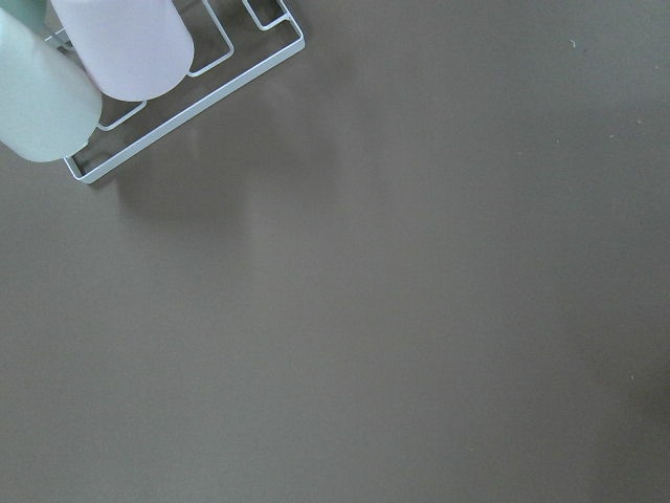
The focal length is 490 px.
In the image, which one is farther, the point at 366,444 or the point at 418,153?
the point at 418,153

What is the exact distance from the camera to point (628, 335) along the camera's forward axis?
0.371 metres

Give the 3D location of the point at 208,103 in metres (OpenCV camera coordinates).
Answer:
(-0.108, -0.129, 0.415)

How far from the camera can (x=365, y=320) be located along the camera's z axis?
0.387 metres

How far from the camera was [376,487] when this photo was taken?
0.372 meters

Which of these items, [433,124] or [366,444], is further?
[433,124]

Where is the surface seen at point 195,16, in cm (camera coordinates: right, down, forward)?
(-12.2, -20.8, 42.5)

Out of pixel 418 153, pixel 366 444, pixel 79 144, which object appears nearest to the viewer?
pixel 79 144

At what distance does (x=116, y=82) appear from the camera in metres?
0.315

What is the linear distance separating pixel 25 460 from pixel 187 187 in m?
0.259

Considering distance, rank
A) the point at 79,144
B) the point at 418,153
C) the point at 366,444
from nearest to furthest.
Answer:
the point at 79,144 < the point at 366,444 < the point at 418,153

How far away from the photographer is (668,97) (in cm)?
39.0

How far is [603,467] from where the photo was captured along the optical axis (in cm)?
36.1

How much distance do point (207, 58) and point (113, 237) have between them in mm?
173

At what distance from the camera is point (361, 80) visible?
0.411 metres

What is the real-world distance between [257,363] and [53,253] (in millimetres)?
199

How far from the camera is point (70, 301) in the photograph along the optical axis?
16.03 inches

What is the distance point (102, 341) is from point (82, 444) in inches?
3.30

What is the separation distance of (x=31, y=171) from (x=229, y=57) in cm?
19.9

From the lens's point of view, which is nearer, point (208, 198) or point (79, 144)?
point (79, 144)

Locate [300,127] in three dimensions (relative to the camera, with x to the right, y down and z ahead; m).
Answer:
(-0.029, -0.107, 0.410)

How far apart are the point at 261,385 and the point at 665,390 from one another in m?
0.308

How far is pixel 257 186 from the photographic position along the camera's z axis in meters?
0.407
